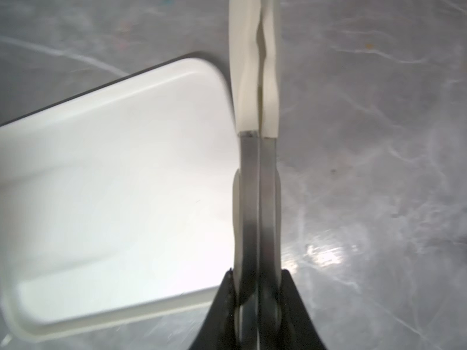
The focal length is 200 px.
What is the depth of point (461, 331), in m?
0.187
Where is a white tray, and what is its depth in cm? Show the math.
Location: (100, 182)
Opposite edges: (85, 94), (148, 317)
Size in the image = √((148 - 85)² + (317 - 94)²) = 232 px
Physical size ≈ 23.8 cm
Depth = focal length × physical size / size in the image = 200 × 23.8 / 232 = 20.5 cm
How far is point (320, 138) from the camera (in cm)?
19.3
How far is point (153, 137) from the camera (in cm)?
20.8
